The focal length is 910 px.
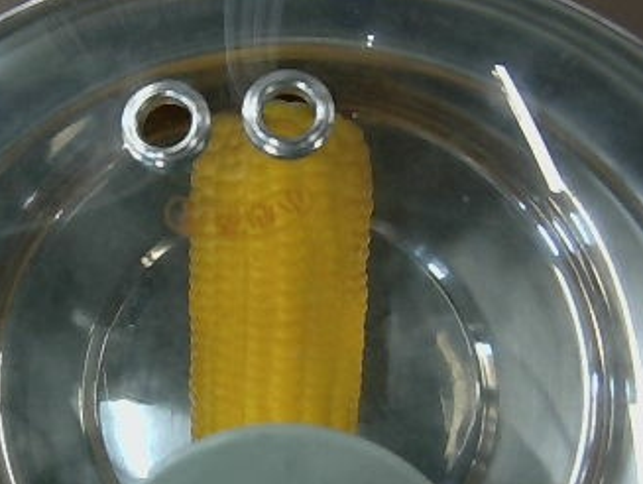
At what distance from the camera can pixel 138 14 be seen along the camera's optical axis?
20.2 cm

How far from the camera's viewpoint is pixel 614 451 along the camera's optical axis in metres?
0.275

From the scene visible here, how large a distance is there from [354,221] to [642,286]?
3.04 inches

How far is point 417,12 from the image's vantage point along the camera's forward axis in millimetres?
211

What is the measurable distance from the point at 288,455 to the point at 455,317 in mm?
151

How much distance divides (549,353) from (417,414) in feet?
0.155

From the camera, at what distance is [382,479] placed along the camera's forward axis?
16.4cm

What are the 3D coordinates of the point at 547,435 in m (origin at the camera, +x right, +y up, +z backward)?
(0.070, -0.061, -0.291)

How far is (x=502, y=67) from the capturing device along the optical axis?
217 mm

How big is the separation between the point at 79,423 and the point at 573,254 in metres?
0.159

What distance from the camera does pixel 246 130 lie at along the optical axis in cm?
23.4

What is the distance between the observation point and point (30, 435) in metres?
0.266

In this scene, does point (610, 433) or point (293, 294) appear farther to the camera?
point (610, 433)

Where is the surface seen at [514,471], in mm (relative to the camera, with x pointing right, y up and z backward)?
(61, -73, -295)

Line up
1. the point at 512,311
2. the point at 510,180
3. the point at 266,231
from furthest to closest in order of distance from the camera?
1. the point at 512,311
2. the point at 510,180
3. the point at 266,231

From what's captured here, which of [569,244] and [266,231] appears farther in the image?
[569,244]

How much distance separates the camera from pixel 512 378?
0.297 m

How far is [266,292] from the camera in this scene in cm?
23.9

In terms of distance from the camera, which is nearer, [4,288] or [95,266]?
[4,288]

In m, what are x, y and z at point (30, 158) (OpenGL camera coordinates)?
(-0.071, 0.021, -0.219)

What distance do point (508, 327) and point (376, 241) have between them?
0.050 meters

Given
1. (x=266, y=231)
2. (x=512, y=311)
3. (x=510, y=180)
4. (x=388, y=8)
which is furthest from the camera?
(x=512, y=311)

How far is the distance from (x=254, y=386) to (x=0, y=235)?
0.078 meters
